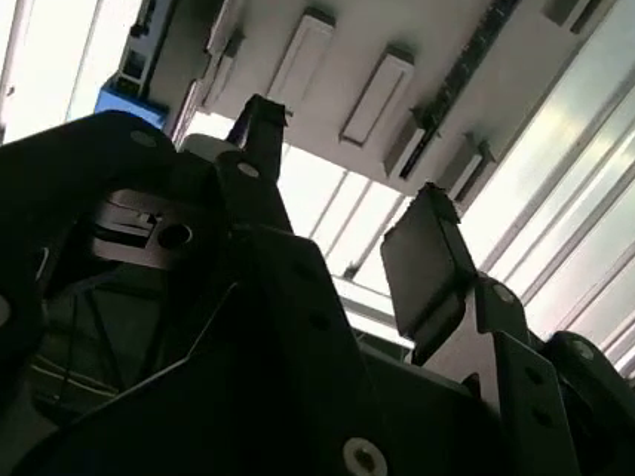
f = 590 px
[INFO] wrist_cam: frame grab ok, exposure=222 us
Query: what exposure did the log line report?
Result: 222 us
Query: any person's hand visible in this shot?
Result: No, none visible.
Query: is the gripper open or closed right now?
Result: It's open, with a clear gap between the fingertips.
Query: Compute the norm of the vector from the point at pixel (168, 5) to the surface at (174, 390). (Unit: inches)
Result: 4.8 inches
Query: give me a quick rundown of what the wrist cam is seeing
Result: A dark two-finger gripper fills the lower part of the frame, mostly in shadow. Beyond it is a greyish panel with several raised rectangular pieces on it, set against a bright, ribbed pale surface. There's a bit of something blue near the upper left.
